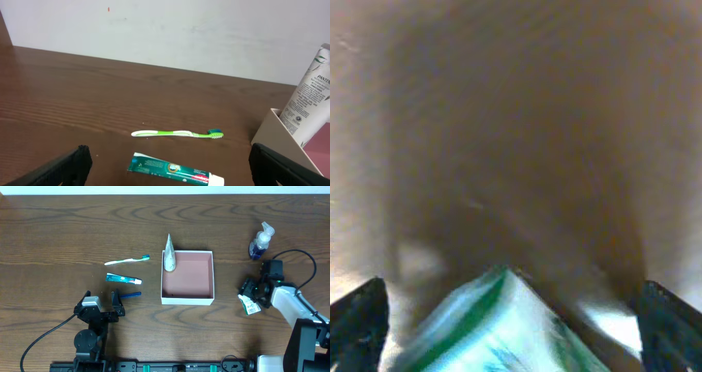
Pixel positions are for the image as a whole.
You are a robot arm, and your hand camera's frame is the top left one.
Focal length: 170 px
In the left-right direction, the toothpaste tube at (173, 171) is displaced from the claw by 1 cm to the right.
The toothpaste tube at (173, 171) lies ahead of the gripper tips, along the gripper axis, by 10 cm.
